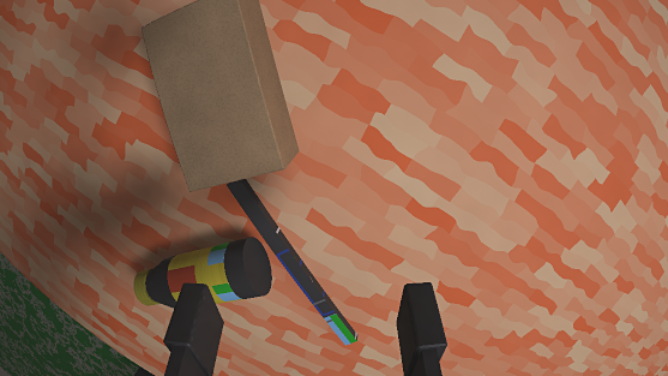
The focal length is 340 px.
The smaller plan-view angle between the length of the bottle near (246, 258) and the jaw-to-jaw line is 17 deg.
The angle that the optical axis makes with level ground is 70 deg.
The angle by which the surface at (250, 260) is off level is 90 deg.
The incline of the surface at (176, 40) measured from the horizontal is 0 deg.
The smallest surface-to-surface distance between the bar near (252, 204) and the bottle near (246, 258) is 0.2 inches.
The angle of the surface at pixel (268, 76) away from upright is 0 deg.
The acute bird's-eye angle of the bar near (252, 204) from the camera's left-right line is 59 deg.
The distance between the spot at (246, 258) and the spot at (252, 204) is 1.5 inches.
